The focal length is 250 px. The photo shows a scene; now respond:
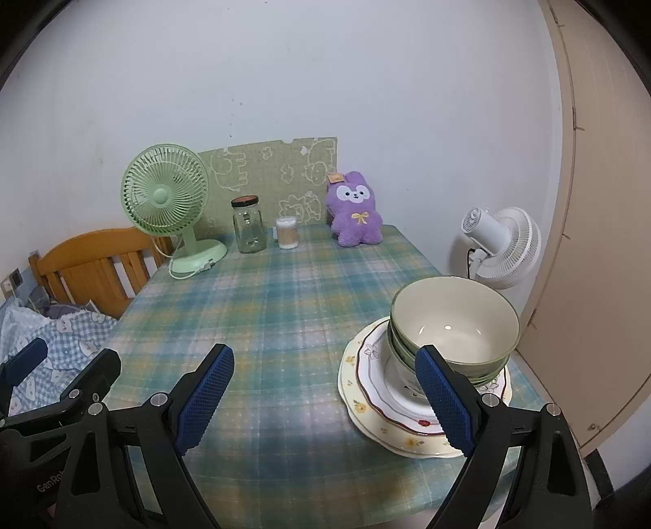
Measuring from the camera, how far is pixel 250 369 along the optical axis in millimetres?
319

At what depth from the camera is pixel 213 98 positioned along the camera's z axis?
521mm

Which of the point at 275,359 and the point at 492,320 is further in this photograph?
the point at 275,359

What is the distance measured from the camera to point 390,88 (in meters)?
0.560

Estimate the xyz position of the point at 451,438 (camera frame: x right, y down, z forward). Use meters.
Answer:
(0.044, 0.055, 0.065)

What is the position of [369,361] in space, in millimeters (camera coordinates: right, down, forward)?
(51, 92, 266)

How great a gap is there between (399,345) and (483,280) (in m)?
0.694

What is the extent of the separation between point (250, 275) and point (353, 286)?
0.746ft

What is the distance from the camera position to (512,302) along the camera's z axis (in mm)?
1048

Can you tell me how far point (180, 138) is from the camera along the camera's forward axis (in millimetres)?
564

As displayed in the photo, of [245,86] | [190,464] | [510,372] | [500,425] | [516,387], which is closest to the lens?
[500,425]

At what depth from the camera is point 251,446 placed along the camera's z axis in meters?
0.221

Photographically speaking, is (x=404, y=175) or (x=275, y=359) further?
(x=404, y=175)

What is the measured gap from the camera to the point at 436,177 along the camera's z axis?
71.8cm

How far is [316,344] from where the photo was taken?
1.175 ft

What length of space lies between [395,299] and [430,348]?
12.8cm

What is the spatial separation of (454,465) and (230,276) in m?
0.538
